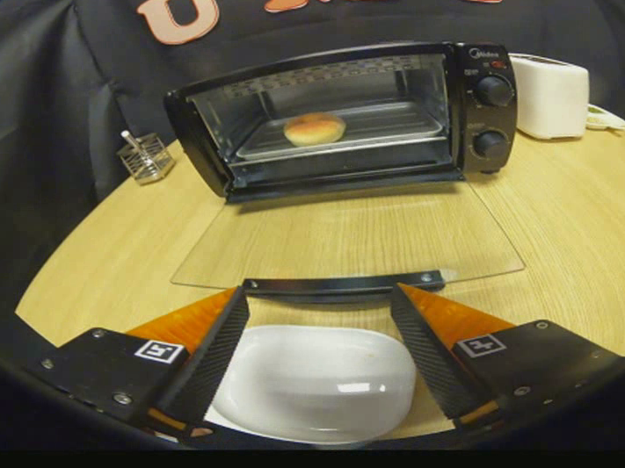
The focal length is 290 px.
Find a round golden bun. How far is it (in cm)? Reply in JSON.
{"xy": [315, 129], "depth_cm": 31.0}
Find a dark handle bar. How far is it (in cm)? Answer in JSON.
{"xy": [344, 284], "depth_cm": 20.0}
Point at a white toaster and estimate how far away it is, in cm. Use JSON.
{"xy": [550, 97], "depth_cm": 27.0}
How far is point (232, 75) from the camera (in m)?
0.23
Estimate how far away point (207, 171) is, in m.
0.31
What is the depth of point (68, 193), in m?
0.66
